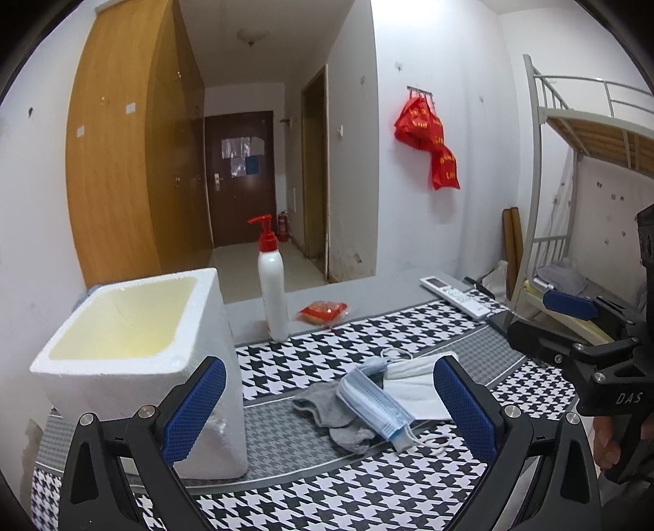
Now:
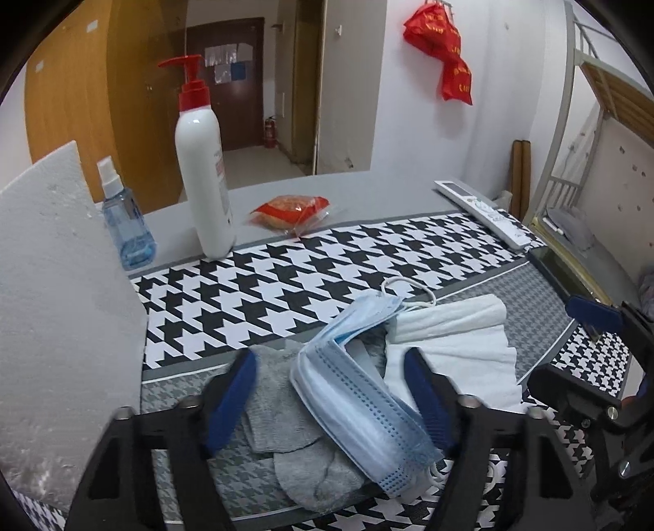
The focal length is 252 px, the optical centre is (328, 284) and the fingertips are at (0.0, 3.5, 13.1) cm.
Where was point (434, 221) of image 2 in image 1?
[417, 310]
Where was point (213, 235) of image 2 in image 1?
[280, 328]
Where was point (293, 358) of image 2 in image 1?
[336, 385]
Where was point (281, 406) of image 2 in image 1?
[332, 406]
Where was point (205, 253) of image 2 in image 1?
[273, 338]
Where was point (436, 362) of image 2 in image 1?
[411, 387]
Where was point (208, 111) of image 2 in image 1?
[275, 253]
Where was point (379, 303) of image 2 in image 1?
[378, 361]
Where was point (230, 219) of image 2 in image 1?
[288, 317]
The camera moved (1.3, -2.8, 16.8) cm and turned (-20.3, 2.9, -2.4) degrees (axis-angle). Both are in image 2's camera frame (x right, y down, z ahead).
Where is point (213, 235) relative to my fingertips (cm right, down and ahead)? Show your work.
Same point in image 1: (280, 328)
Lens distortion: too large to triangulate
Depth ≈ 21.7 cm
Right of the camera ≈ -10.9 cm
Down from the camera ≈ -4.5 cm
Offset = (right, down, depth) − fingertips = (-10.9, -4.5, 21.7) − (0.0, 3.5, 13.1) = (-10.9, -8.0, 8.6) cm
Between the fingers? no
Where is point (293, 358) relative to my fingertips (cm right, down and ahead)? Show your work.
Same point in image 1: (336, 385)
Lens distortion: too large to triangulate
Depth ≈ 14.8 cm
Right of the camera ≈ -2.2 cm
Down from the camera ≈ 4.5 cm
Offset = (right, down, depth) − fingertips = (-2.2, 4.5, 14.8) − (0.0, 3.5, 13.1) = (-2.2, 1.0, 1.7) cm
Between the fingers? maybe
